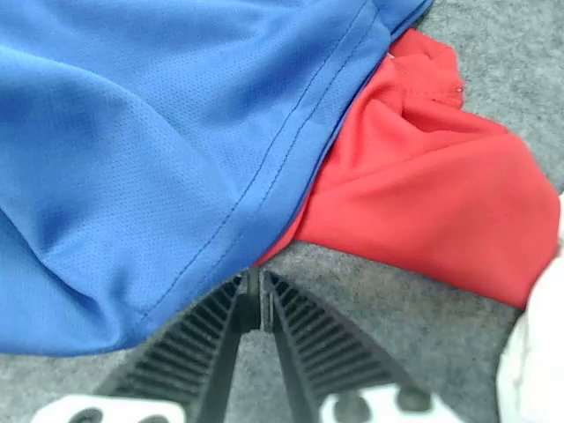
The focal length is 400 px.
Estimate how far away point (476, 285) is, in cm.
14.6
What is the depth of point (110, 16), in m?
0.14
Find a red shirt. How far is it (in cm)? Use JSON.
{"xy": [422, 203], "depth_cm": 13.8}
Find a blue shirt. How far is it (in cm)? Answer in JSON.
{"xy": [159, 132], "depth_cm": 13.4}
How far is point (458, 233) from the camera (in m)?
0.14
